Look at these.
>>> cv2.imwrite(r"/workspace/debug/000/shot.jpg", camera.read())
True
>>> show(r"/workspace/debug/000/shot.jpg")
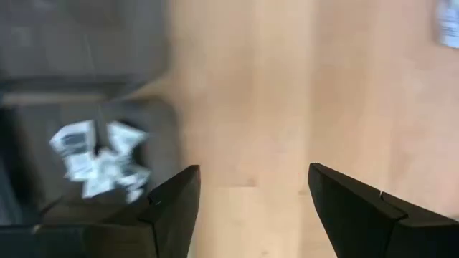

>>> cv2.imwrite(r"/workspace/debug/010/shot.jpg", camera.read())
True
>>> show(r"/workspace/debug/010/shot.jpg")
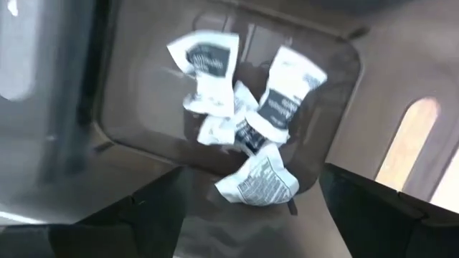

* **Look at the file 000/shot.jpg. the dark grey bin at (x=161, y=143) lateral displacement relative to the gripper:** 7.8 cm left.
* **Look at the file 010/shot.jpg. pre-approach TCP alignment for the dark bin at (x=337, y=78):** 6.1 cm right, then 3.5 cm up.
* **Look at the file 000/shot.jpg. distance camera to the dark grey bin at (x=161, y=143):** 22.4 cm.
